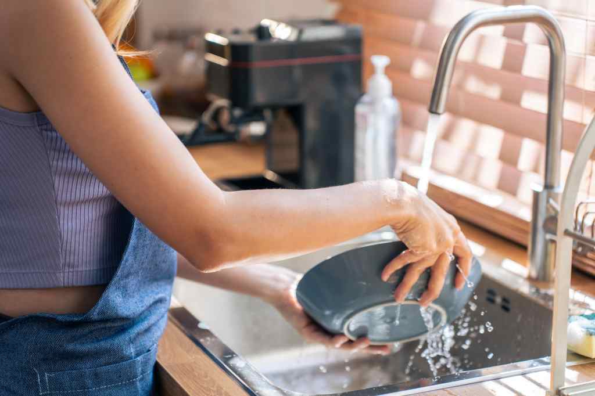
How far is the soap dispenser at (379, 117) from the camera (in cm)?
236.5
